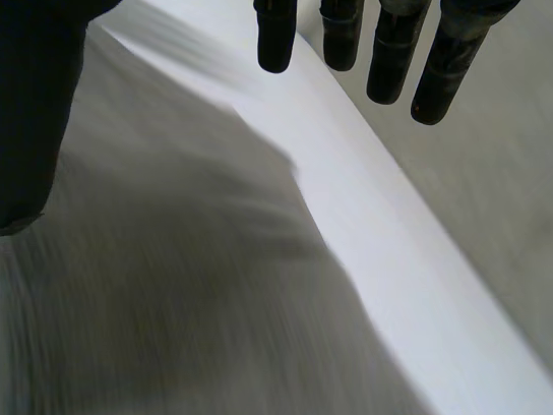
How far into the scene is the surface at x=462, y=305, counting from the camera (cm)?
about 45.3 cm

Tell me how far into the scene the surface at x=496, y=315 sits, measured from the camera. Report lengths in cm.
about 52.4 cm

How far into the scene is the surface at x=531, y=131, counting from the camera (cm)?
about 56.6 cm

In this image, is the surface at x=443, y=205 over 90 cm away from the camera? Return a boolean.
false

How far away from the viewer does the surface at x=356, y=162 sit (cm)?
about 53.3 cm

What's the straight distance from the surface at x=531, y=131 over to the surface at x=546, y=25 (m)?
about 0.149 m

